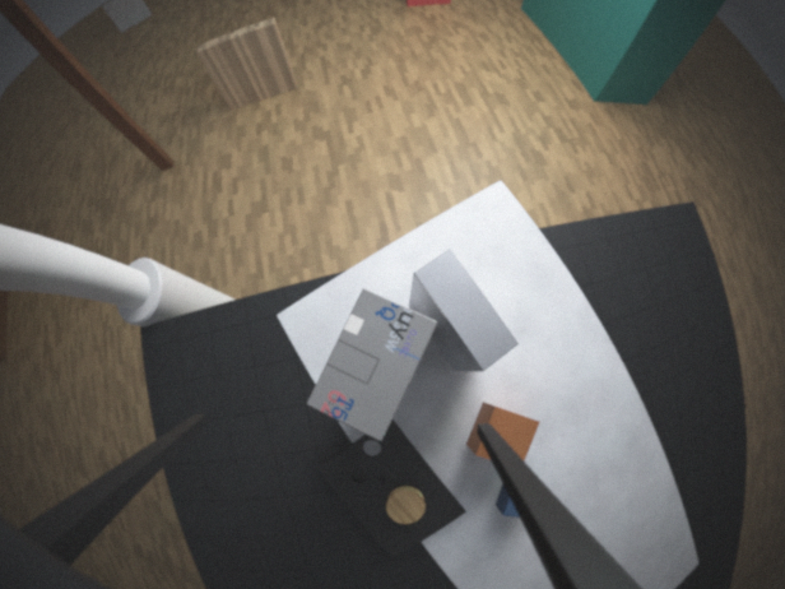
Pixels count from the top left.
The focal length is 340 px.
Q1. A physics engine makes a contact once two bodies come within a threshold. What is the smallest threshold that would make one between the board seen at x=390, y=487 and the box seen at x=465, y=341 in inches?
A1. 3.2

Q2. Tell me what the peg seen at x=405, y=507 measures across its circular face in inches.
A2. 1.6

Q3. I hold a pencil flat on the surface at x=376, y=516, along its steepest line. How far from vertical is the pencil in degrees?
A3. 90

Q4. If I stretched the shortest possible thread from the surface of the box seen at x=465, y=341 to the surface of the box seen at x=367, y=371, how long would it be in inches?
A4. 0.4

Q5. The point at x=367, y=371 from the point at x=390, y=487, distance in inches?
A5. 7.5

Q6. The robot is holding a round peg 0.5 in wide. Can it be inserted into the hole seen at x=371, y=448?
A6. Yep

